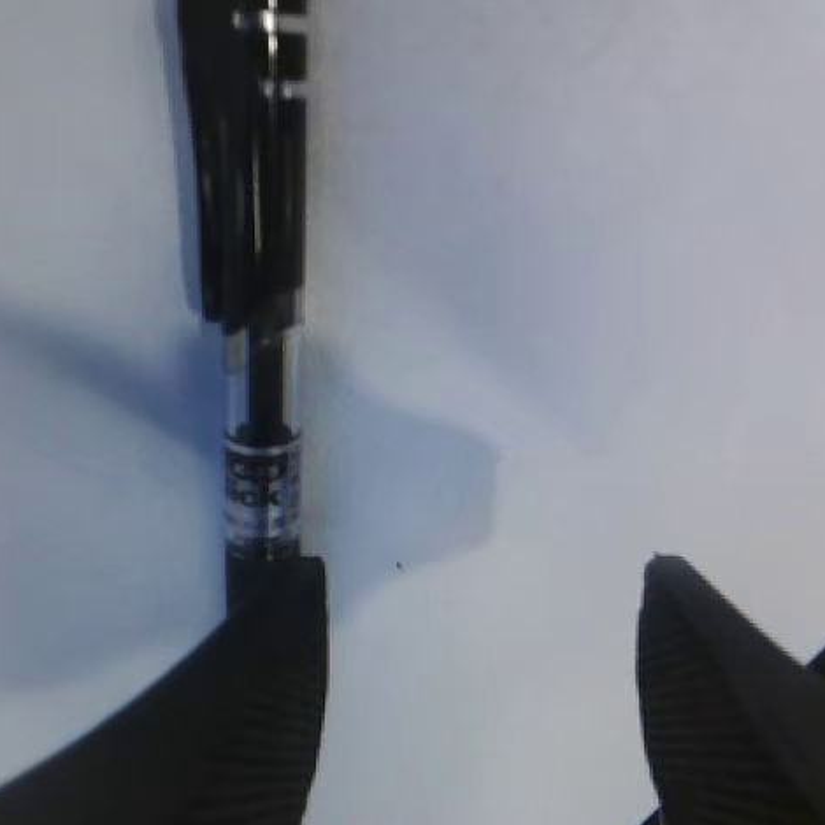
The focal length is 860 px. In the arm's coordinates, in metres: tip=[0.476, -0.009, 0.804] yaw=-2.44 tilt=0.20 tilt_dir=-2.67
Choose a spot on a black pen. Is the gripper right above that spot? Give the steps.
Black pen: at (244, 51)
Spot straight below the gripper: (448, 503)
Offset right in the picture ≈ -0.027 m
Offset up in the picture ≈ 0.073 m
Picture right, in the arm's axes = (cos(yaw), sin(yaw)) = (cos(-2.44), sin(-2.44)) = (-0.764, -0.645)
Picture up, in the arm's axes = (-sin(yaw), cos(yaw)) = (0.645, -0.764)
Move = offset right · picture right + offset up · picture up = -0.027 · (-0.764, -0.645) + 0.073 · (0.645, -0.764) = (0.068, -0.038) m
New position = tip + move = (0.476, -0.009) + (0.068, -0.038) = (0.544, -0.047) m
Length of the move = √(0.068² + (-0.038)²) = 0.078 m
Lined up (within 0.02 m)? 0.078 ≥ 0.02, so no
